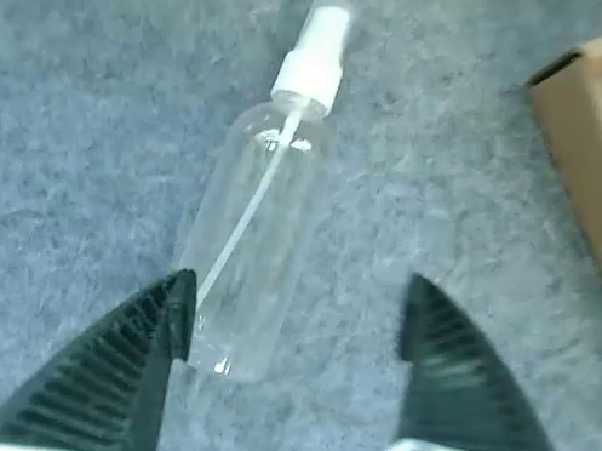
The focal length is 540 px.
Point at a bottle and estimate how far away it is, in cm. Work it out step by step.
Pixel: (244, 246)
Opposite edges: (217, 165), (319, 200)
Size in pixels = sqrt((319 - 217)^2 + (200 - 165)^2) = 108 px
Actual size: about 4.3 cm
Distance from the camera = focal length * actual size / size in pixels = 540 * 4.3 / 108 = 21.5 cm
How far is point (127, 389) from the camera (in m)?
0.091
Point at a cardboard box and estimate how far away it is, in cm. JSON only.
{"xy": [572, 93], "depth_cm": 18.0}
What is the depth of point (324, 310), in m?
0.211
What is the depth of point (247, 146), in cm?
22.1
